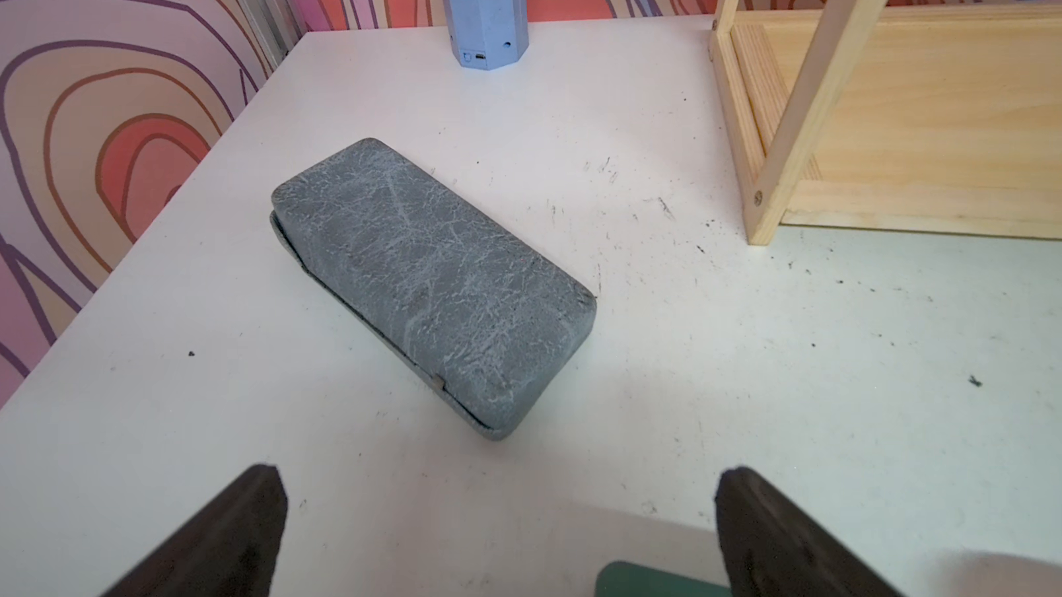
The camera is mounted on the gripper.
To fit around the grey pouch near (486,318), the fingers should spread 7 centimetres.
